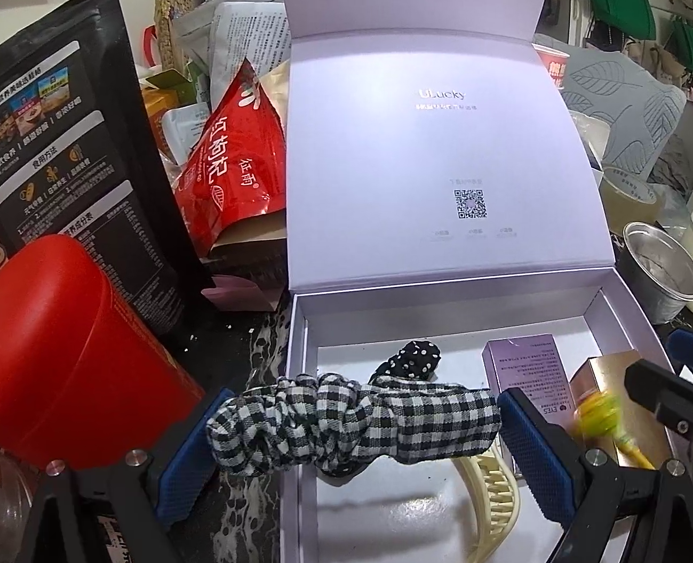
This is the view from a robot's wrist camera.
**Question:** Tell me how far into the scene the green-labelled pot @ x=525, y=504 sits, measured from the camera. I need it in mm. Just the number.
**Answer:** Not in view.

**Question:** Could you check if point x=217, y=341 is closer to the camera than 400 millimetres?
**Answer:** Yes.

